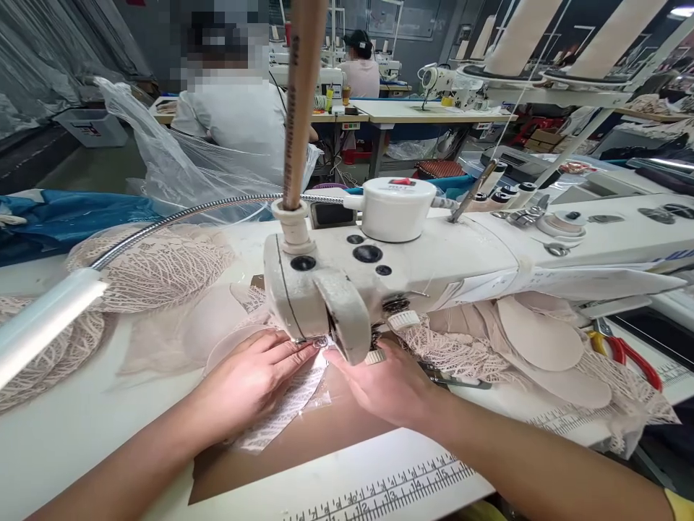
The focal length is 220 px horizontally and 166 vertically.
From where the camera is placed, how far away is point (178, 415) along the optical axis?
0.197 metres

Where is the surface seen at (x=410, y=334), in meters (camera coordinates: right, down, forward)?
(0.077, 0.117, 0.266)

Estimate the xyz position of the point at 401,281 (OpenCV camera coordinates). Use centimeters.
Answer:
(3.0, 1.5, 12.3)

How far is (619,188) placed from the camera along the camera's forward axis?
254 millimetres

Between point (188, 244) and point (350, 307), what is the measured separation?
387mm

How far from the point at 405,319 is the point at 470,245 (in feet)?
0.262

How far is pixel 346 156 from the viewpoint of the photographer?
2.279 m

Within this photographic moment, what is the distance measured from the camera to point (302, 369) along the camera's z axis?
262 millimetres

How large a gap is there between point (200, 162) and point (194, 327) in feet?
1.344

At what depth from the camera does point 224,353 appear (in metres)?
0.240

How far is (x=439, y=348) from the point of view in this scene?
0.819 feet

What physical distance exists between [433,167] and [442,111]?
0.443 meters

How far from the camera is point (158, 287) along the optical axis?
1.023ft

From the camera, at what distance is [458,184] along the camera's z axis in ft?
2.289

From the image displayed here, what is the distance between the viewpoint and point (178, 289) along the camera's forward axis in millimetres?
326

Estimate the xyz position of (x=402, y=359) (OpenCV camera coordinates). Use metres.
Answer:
(0.059, 0.138, 0.236)
